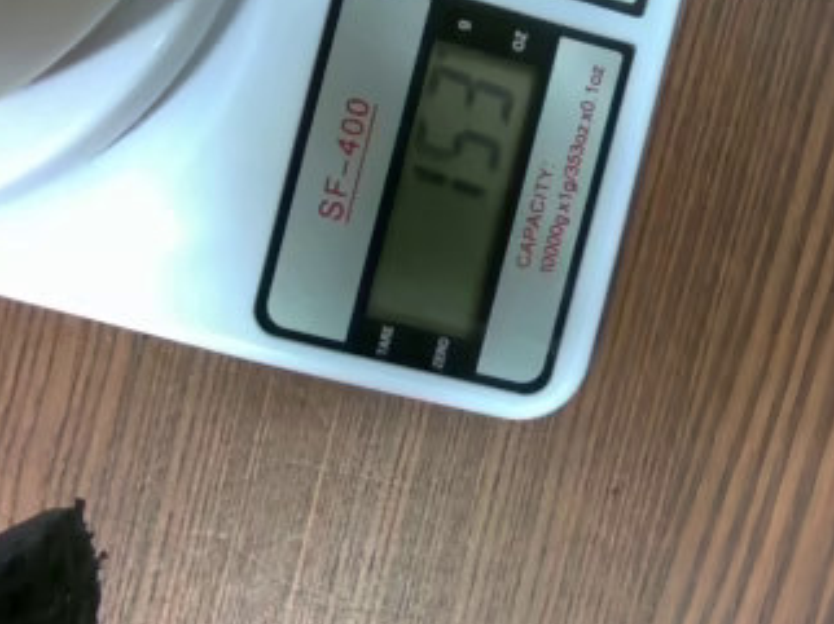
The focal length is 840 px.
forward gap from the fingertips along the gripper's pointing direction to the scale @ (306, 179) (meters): 0.071
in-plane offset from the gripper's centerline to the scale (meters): left: 0.035 / up: 0.019
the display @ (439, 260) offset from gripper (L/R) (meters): left: 0.012
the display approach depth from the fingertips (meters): 0.068
